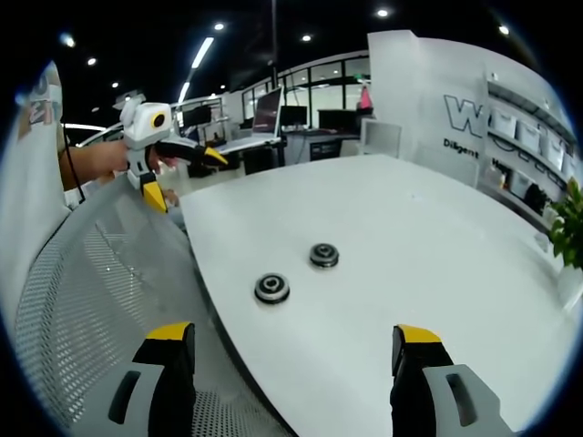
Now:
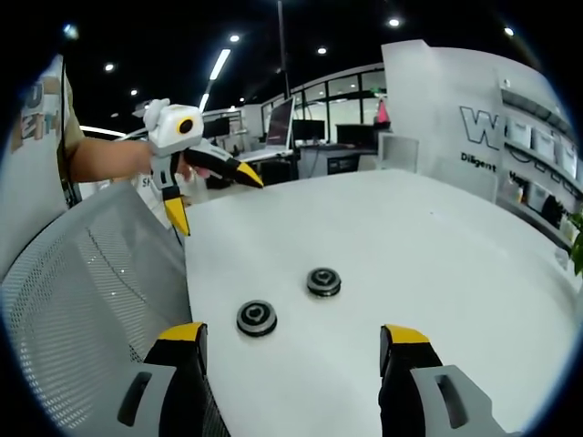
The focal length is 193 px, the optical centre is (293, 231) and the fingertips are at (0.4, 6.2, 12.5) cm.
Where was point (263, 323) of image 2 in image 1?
[279, 292]
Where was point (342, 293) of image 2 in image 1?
[340, 265]
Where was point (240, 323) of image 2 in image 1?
[259, 293]
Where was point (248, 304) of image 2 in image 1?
[264, 276]
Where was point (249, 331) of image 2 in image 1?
[266, 299]
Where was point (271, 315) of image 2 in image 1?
[285, 285]
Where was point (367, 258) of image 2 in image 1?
[359, 235]
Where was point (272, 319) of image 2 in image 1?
[286, 288]
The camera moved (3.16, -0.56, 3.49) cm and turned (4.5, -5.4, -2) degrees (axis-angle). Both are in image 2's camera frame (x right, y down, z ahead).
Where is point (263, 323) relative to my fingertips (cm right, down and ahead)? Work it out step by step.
In image 1: (279, 292)
Lens distortion: small
Corrected for the turn = (279, 292) rotated by (-4.5, 5.4, 2) degrees = (295, 309)
Shift in x = 295 - 263 = 32 px
Pixels from centre = 295 - 293 = 2 px
Depth = (focal length * move right - pixels from centre * move ahead) / shift = (193 * 3.16 - 2 * 3.49) / 32 = (609.88 - 6.98) / 32 = 602.9 / 32 = 18.8 cm
Right of the camera ≈ -3.2 cm
Down from the camera ≈ 9.9 cm
From the fingertips = (right, down, depth) - fingertips = (-3.2, 9.9, 18.8) - (0.4, 6.2, 12.5) = (-3.6, 3.7, 6.3) cm
Between the fingers? no
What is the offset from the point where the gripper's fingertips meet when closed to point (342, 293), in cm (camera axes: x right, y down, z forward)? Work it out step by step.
In image 1: (340, 265)
Lens distortion: small
Corrected for the turn = (340, 265) rotated by (-4.5, 5.4, 2) degrees = (359, 284)
Shift in x = 359 - 342 = 17 px
Pixels from centre = 359 - 293 = 66 px
Depth = (focal length * move right - pixels from centre * move ahead) / shift = (193 * 3.16 - 66 * 3.49) / 17 = (609.88 - 230.34) / 17 = 379.54 / 17 = 22.3 cm
Right of the camera ≈ 5.9 cm
Down from the camera ≈ 7.7 cm
From the fingertips = (right, down, depth) - fingertips = (5.9, 7.7, 22.3) - (0.4, 6.2, 12.5) = (5.5, 1.5, 9.8) cm
Between the fingers? no
